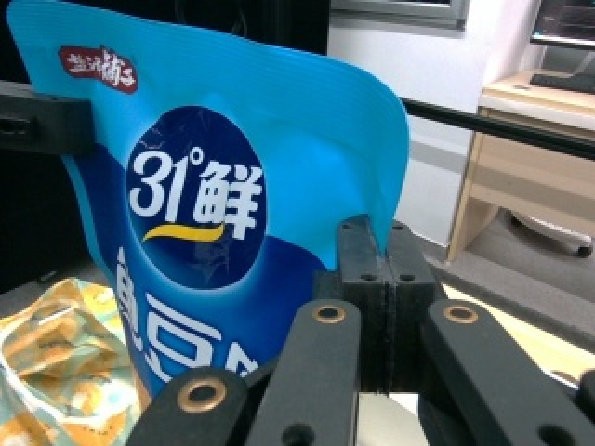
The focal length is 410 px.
Find the real distance, not the image one, between the spot at x=478, y=212 and the pouch at x=211, y=186. 177.1 cm
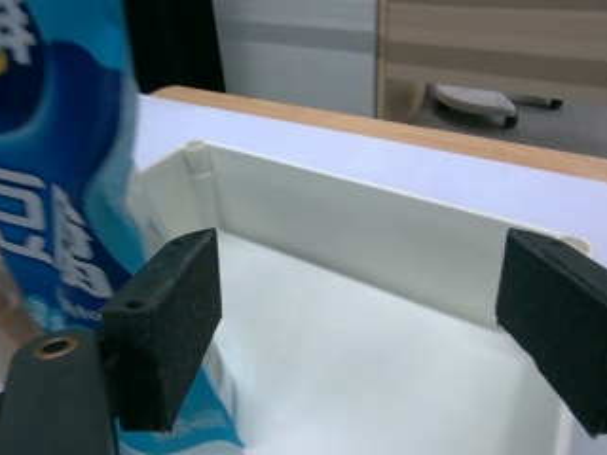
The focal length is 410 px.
Find the real distance, not the image one, between the spot at x=416, y=382 and the spot at x=310, y=190. 14.7 cm
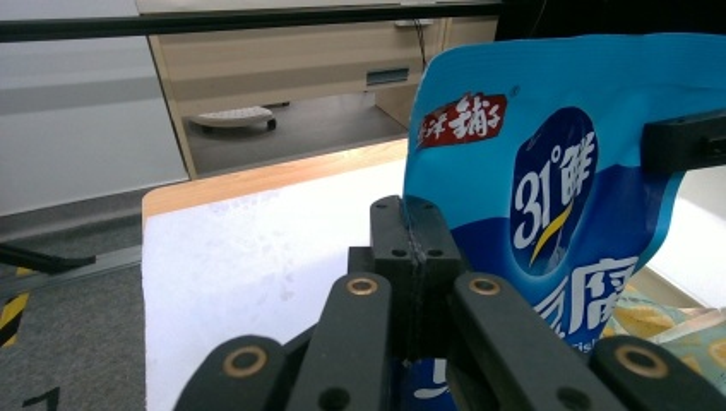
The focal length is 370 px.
Find the real distance, not the image one, between the pouch at x=557, y=187 and the spot at x=226, y=221. 37.2 cm
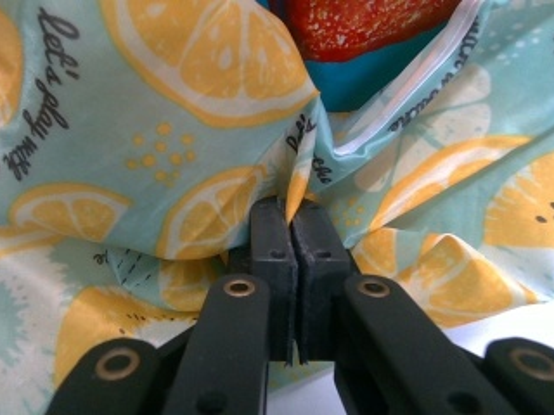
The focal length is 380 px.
Find the real distance, not the image one, between the fabric at x=165, y=130 and the spot at x=276, y=293. 4.3 cm
